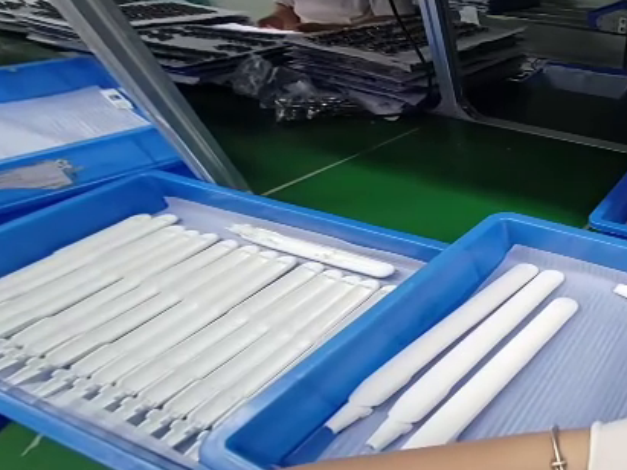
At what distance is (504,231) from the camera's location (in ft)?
1.719

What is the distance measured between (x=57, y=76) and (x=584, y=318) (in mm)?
1304

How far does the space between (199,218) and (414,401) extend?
23.66 inches

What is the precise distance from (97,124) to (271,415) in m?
1.022

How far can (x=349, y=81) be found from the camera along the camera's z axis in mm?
1231

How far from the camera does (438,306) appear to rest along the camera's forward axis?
496 mm

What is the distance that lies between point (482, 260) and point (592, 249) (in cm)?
12.6

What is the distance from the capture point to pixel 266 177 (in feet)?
3.848

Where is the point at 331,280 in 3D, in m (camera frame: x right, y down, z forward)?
(0.019, 0.077, 0.690)

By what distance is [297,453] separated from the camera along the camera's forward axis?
1.437 ft

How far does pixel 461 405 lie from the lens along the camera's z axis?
395mm

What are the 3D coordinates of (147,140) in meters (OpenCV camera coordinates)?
(-0.220, -0.189, 0.975)

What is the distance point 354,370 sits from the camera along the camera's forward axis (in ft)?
1.504

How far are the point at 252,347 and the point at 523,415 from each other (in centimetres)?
34.9

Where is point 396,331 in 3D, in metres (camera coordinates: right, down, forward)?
(0.068, 0.122, 0.481)

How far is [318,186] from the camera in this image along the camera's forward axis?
123.5 centimetres

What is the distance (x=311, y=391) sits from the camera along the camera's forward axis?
431 mm
